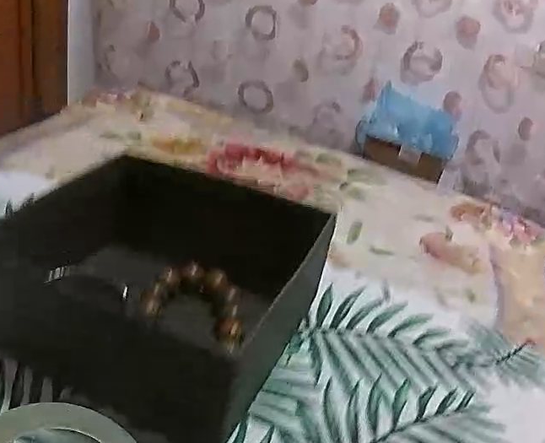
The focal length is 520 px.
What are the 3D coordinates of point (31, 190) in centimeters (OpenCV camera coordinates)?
(-17.6, -3.0, 36.0)

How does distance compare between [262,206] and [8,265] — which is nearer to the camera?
[8,265]

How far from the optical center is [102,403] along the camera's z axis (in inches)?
7.62

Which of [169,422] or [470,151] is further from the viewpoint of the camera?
[470,151]

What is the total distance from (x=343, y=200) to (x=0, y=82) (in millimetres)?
891

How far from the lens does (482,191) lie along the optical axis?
201.6 centimetres

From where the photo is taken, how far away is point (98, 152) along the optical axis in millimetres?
1116

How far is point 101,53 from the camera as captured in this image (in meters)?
2.246

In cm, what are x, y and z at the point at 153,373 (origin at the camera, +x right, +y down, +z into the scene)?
(-4.2, 5.3, 17.4)

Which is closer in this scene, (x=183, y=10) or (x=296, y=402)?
(x=296, y=402)

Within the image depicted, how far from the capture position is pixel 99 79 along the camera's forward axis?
2302 millimetres

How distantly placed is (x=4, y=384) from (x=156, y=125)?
1.197m

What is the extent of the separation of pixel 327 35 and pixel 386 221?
113.6 centimetres

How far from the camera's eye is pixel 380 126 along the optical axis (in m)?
1.986

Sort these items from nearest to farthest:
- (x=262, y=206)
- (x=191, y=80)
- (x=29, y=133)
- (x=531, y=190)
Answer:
(x=262, y=206), (x=29, y=133), (x=531, y=190), (x=191, y=80)

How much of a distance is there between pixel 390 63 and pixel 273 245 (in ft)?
6.198

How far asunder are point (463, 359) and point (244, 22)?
199.1 centimetres

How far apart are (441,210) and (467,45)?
988mm

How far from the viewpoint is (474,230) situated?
3.919 ft

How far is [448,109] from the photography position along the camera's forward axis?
1.977m

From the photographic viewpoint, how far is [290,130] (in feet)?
7.145

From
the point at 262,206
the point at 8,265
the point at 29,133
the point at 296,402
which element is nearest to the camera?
the point at 8,265

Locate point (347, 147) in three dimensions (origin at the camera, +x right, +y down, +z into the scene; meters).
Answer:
(0.314, -0.314, 2.141)
